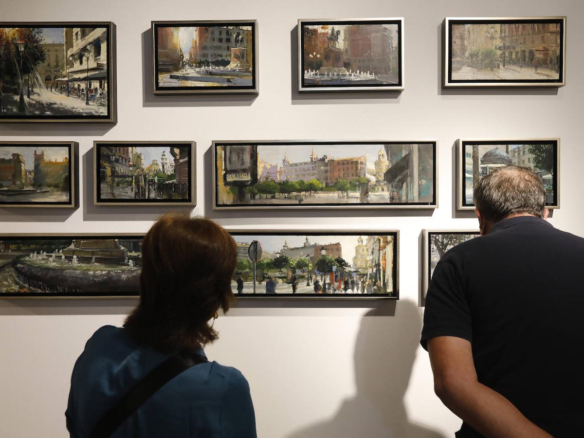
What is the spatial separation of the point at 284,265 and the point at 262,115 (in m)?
0.63

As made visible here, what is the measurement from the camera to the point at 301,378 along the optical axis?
5.82 ft

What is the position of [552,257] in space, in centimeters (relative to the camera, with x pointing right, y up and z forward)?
(68, -10, 111)

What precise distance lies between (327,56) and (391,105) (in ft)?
1.09

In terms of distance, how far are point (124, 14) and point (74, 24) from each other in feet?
0.66

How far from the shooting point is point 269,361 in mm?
1770

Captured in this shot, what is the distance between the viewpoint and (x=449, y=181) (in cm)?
178

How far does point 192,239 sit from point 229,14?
1.26 metres

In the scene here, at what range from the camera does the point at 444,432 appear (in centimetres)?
178

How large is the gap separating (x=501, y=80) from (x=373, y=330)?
117 centimetres

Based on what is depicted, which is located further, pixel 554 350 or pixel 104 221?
pixel 104 221

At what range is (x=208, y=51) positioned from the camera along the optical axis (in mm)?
1725

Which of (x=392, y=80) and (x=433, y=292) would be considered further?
(x=392, y=80)

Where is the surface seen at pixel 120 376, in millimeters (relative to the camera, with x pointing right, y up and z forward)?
(-344, -317, 844)

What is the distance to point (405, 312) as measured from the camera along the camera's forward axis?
1.78 meters

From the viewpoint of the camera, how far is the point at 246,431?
0.86m

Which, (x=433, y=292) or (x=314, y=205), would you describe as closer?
(x=433, y=292)

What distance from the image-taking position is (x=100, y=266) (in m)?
1.74

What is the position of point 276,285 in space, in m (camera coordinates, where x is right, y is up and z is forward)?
(-0.06, -0.28, 1.76)

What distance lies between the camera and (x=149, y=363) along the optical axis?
0.84 meters

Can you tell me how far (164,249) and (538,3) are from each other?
6.06ft
